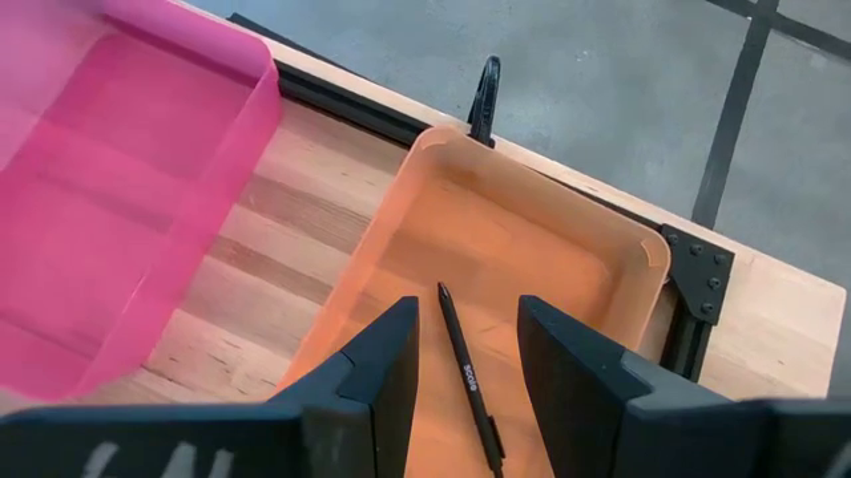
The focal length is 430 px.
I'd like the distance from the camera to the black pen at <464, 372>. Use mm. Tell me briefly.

Roughly 316 millimeters from the viewpoint.

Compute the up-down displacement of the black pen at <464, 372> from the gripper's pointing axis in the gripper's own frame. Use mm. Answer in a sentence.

The black pen at <464, 372> is 145 millimeters down.

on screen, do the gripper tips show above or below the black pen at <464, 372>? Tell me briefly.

In the camera image, the gripper tips are above the black pen at <464, 372>.

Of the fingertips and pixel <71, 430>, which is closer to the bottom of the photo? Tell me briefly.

Pixel <71, 430> is closer to the bottom edge than the fingertips.

